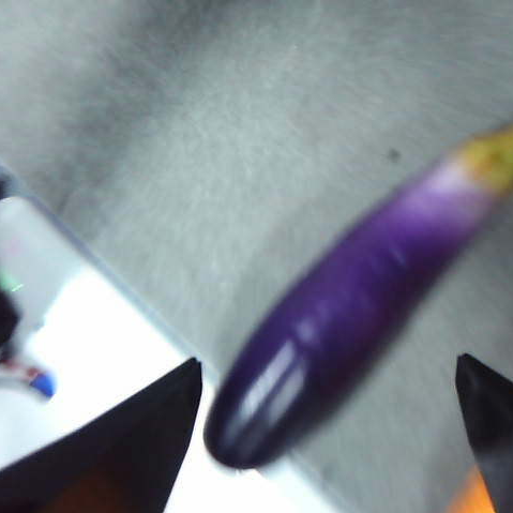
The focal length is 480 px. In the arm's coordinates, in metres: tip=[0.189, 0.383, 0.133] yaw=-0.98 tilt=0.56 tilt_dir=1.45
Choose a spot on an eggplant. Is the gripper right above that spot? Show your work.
Eggplant: at (363, 295)
Where the gripper would land: (428, 320)
Error right in the picture ~ -0.022 m
Error up in the picture ~ 0.012 m
Picture right, in the arm's axes = (cos(yaw), sin(yaw)) = (cos(-0.98), sin(-0.98)) = (0.557, -0.830)
Picture up, in the arm's axes = (-sin(yaw), cos(yaw)) = (0.830, 0.557)
Move = error right * picture right + error up * picture up = -0.022 * (0.557, -0.830) + 0.012 * (0.830, 0.557) = (-0.002, 0.025) m
Goal = tip + move = (0.189, 0.383) + (-0.002, 0.025) = (0.187, 0.408) m
Length of the move = sqrt((-0.002)**2 + 0.025**2) = 0.025 m
Lined up (within 0.02 m)? 0.025 >= 0.02, so no
